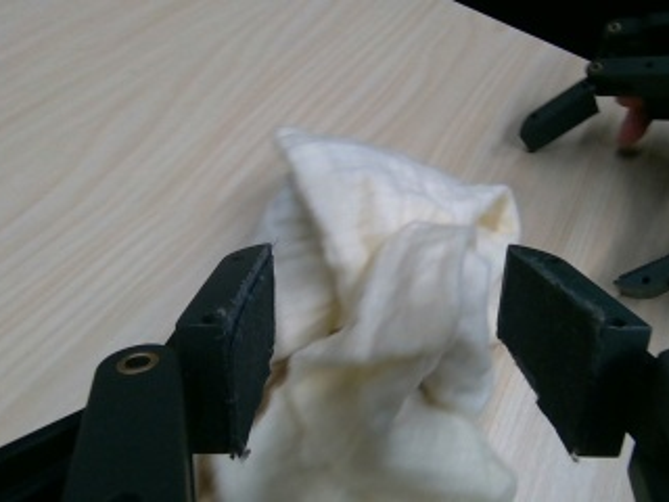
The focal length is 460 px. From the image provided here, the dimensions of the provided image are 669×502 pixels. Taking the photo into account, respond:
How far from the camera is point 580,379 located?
0.070 m

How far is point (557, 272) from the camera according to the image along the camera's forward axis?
8.2 cm

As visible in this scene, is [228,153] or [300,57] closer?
[228,153]

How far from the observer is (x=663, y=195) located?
24.5 cm

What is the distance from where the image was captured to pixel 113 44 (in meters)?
0.264

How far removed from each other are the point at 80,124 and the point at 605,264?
26.6 cm

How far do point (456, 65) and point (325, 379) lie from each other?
23.5cm

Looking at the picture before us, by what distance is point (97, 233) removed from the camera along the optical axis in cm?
19.4

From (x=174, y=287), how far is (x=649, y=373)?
163mm

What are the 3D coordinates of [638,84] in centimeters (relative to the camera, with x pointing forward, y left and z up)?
(21.2, -14.6, 8.0)

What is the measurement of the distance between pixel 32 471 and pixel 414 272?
9.6 cm

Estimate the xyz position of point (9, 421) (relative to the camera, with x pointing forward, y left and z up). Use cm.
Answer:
(15.2, 10.7, -5.6)

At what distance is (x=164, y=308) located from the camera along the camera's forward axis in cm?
17.9

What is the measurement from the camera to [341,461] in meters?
0.139

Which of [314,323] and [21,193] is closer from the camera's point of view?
[314,323]

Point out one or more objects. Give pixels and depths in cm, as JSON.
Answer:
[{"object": "cloth", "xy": [377, 241], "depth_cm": 14.3}]

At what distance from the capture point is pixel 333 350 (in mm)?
133

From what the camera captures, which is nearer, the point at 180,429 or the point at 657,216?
the point at 180,429
